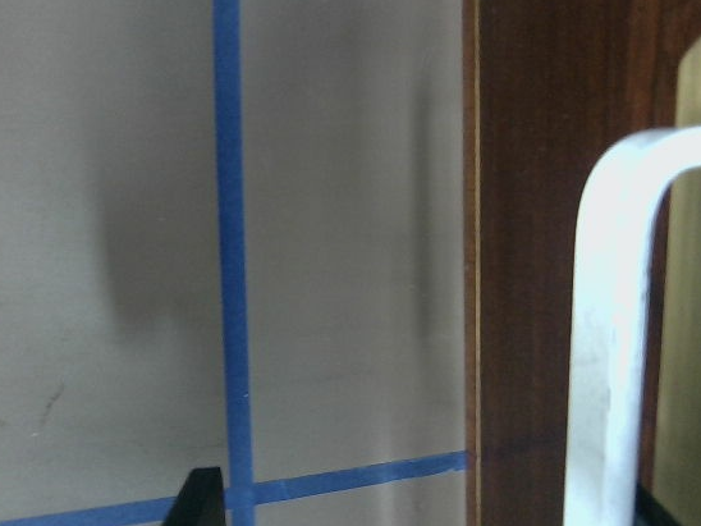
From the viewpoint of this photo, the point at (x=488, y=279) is 10.1 inches away.
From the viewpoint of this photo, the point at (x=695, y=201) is 5.6 inches away.
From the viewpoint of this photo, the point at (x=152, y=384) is 9.4 inches away.
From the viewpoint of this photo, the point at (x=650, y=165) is 5.1 inches away.
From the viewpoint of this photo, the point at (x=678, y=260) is 5.7 inches away.
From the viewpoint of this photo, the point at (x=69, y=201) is 8.6 inches away.
